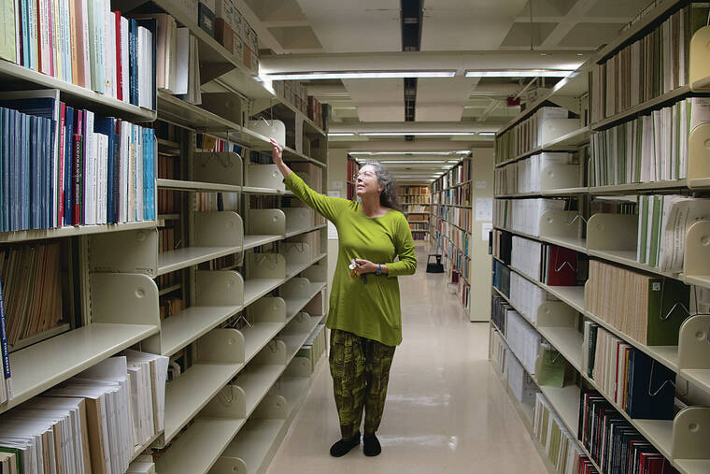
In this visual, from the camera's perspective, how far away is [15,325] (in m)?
1.33

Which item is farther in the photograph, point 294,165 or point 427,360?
point 427,360

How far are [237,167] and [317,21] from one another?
1.05 metres

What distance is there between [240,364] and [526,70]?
230cm

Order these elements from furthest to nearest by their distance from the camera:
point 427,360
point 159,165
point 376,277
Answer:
point 427,360 > point 376,277 > point 159,165

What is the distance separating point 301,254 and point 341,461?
1595 mm

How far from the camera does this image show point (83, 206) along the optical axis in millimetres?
1201

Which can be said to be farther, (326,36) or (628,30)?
(326,36)

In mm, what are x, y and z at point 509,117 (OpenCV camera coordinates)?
(2215, -1713, 7066)

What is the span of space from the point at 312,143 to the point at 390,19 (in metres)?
1.89

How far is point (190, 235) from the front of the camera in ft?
7.93

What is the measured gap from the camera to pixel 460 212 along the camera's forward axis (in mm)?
8055

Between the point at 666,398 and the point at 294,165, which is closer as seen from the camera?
the point at 666,398

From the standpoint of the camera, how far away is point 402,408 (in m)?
3.66

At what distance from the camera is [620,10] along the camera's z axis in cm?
330

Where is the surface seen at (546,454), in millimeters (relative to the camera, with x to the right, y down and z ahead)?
(1106, 1260, 2855)

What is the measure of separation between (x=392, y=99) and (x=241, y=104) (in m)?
2.28

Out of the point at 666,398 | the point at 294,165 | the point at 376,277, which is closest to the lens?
the point at 666,398

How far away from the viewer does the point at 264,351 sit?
3.21 m

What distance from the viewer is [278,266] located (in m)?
3.18

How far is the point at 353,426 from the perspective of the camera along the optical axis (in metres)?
2.92

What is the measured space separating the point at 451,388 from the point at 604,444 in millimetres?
2014

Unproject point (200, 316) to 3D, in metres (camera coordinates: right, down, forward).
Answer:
(-0.69, 0.36, 2.21)
